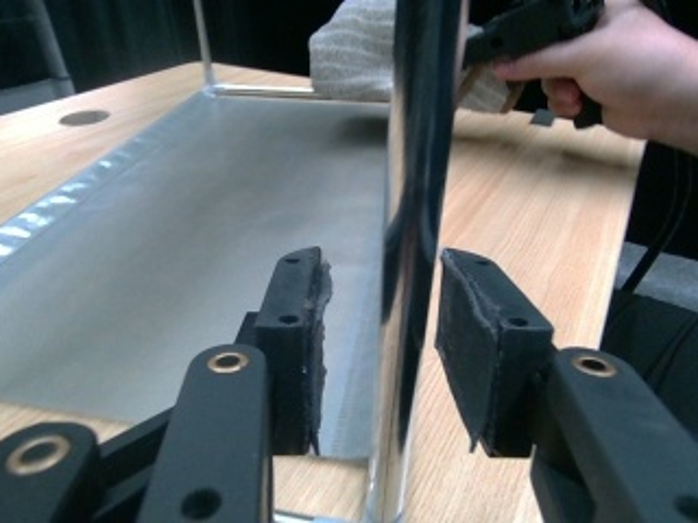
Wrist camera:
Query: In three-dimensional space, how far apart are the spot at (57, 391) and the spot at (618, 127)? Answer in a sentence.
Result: Going straight from the spot at (57, 391) to the spot at (618, 127) covers 40.5cm.
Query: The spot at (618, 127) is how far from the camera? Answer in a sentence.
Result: Along the camera's viewing axis, the spot at (618, 127) is 36.7cm out.
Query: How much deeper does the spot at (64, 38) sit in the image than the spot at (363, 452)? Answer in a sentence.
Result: The distance from the camera to the spot at (64, 38) exceeds that to the spot at (363, 452) by 162.6cm.
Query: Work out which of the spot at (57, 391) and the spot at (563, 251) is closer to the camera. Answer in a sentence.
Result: Out of the spot at (57, 391) and the spot at (563, 251), closest to the camera is the spot at (57, 391).
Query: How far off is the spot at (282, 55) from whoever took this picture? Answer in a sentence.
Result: The range from the camera to the spot at (282, 55) is 149.6cm.
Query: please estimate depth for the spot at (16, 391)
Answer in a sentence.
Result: The distance between the camera and the spot at (16, 391) comes out to 20.3cm.
